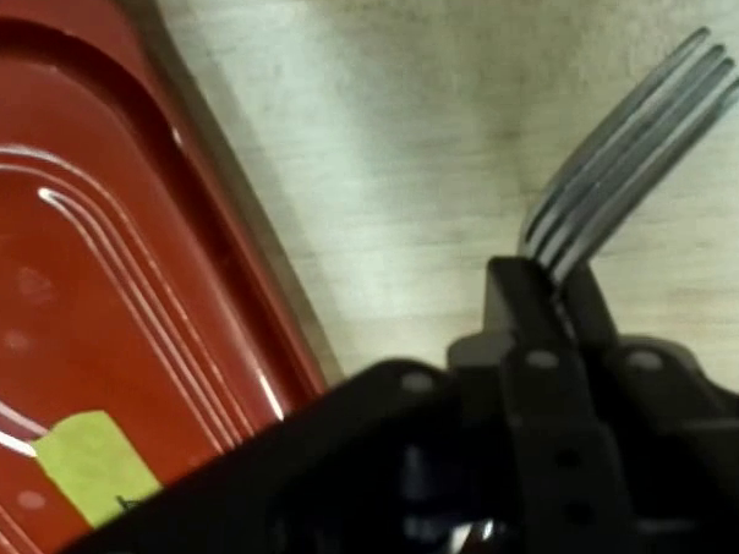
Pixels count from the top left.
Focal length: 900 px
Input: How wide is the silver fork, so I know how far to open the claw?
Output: 0.015m
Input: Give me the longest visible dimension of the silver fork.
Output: 0.049m
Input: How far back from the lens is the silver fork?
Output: 0.156m
